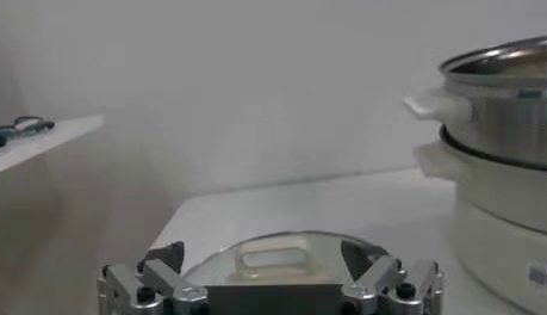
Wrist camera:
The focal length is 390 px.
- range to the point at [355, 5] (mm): 685
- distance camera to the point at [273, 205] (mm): 696
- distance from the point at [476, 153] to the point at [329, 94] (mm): 392
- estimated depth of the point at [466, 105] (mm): 361
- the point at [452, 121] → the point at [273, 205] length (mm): 381
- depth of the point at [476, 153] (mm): 367
